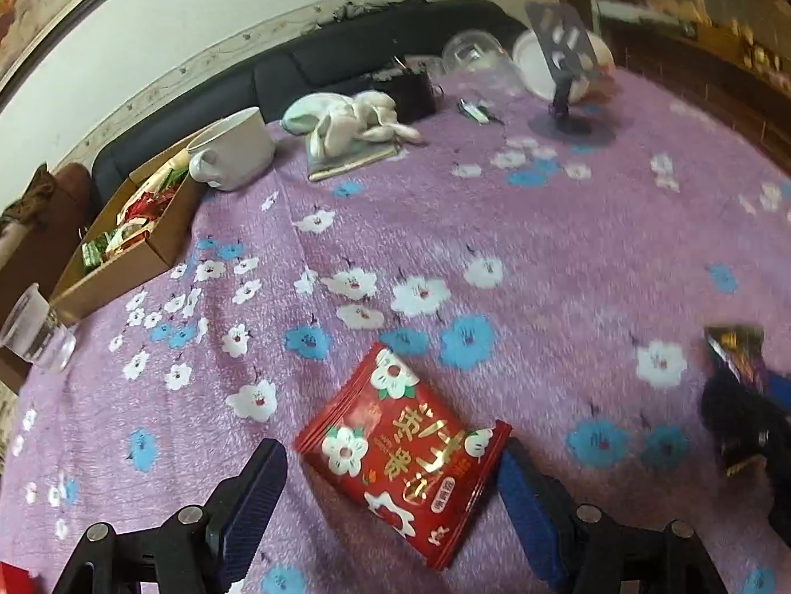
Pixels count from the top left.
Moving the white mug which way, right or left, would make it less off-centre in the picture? right
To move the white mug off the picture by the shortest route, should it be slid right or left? left
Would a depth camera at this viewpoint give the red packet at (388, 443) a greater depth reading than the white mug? no
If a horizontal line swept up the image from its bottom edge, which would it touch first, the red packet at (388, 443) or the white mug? the red packet
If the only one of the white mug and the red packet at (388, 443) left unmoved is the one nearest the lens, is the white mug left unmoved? no
